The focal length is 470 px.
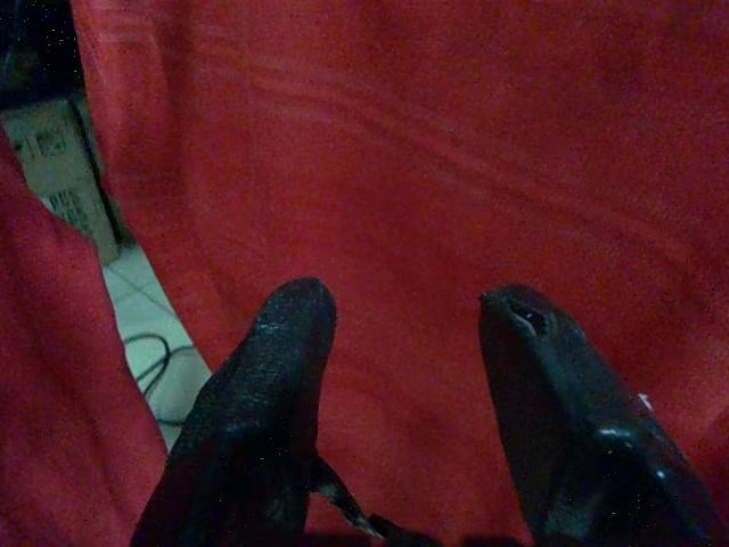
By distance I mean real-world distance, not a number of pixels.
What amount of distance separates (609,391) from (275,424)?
0.047 m

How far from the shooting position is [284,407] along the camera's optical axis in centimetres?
6.2

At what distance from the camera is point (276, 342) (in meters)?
0.072

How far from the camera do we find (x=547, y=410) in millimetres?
68

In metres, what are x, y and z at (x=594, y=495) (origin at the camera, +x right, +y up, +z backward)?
(0.030, -0.029, -0.061)

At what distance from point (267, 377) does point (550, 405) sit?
0.134ft

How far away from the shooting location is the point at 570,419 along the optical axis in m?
0.062

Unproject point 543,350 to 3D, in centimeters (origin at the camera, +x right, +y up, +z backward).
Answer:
(2.7, -1.2, -7.2)

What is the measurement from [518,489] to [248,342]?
0.050 meters

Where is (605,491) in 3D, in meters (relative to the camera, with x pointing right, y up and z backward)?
(0.031, -0.029, -0.060)

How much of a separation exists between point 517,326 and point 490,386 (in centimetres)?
2.1

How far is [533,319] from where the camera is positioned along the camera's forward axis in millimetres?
79

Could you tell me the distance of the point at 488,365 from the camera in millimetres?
97

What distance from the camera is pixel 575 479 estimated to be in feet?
0.201

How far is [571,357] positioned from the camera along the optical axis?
0.070 m

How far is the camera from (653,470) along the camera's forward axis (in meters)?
0.056
